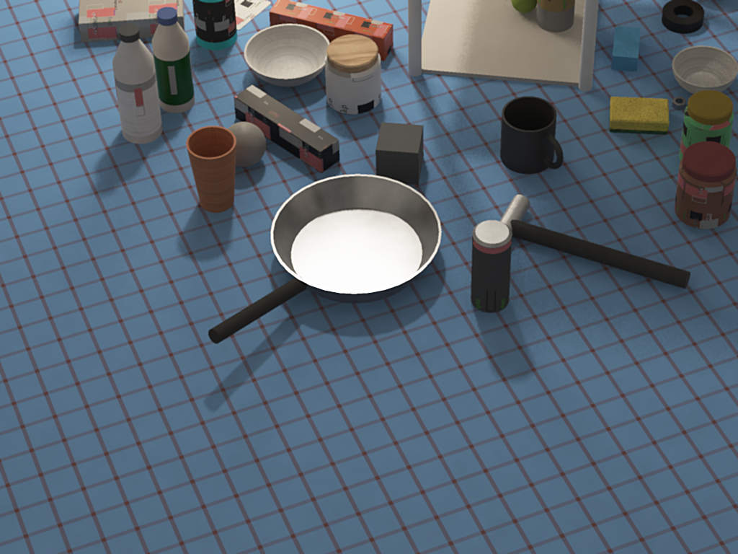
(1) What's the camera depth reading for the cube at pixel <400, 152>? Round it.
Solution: The cube at pixel <400, 152> appears at a camera distance of 9 feet.
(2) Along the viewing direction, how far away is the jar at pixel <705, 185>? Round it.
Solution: From where the picture was taken, the jar at pixel <705, 185> is about 9 feet away.
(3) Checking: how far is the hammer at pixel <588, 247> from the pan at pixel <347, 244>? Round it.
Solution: Measured in 3D, the distance from the hammer at pixel <588, 247> to the pan at pixel <347, 244> is 1 foot.
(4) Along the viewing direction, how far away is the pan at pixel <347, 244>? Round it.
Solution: The pan at pixel <347, 244> is at a depth of 9 feet.
